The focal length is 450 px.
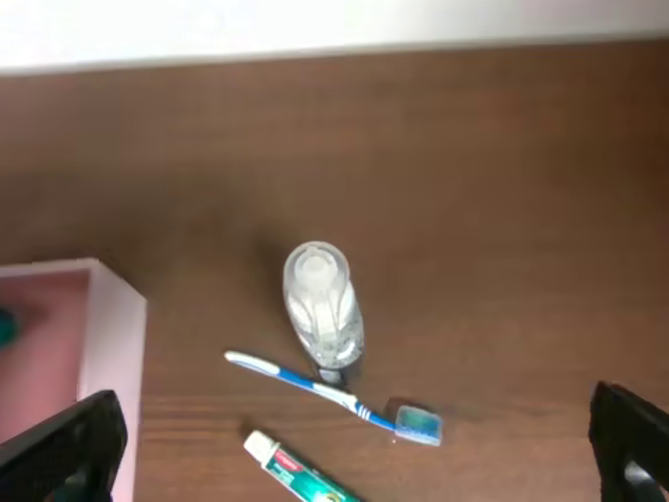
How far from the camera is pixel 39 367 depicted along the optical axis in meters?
0.394

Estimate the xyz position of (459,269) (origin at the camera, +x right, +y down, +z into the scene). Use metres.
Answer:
(0.118, 0.018, 0.426)

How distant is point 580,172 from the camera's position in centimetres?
47.1

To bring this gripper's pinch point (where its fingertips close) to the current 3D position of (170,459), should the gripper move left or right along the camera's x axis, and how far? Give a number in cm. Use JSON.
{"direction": "left", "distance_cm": 13.2}

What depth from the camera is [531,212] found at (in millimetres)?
450

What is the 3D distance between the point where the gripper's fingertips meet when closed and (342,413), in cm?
29.5

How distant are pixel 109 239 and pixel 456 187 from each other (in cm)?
35.3

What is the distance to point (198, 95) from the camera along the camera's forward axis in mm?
527

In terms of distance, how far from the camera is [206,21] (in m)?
0.502

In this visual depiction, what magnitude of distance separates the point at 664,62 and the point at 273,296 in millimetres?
544

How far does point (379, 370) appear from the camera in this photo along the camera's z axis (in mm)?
387

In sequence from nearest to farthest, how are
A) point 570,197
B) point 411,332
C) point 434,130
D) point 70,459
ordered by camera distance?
1. point 70,459
2. point 411,332
3. point 570,197
4. point 434,130

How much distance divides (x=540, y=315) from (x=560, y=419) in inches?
3.46

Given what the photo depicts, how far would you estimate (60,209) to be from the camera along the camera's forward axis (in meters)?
0.463

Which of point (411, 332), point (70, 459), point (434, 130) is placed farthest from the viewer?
point (434, 130)

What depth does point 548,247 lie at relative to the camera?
0.434 m

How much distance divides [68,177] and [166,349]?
0.226 meters

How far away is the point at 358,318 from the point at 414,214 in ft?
0.619

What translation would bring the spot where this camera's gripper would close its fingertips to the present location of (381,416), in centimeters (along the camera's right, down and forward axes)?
(3.7, 10.1, 27.5)

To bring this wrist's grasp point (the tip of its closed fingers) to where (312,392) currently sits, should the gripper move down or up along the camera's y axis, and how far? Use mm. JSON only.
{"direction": "down", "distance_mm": 84}

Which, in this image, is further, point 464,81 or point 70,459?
point 464,81

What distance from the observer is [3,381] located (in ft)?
1.279

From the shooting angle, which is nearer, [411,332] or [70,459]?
[70,459]

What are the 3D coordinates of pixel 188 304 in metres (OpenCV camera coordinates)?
(-0.133, 0.049, 0.417)

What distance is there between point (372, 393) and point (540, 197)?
0.859 ft

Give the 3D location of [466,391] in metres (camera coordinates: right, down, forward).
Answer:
(0.111, 0.118, 0.378)

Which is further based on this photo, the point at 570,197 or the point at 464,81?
the point at 464,81
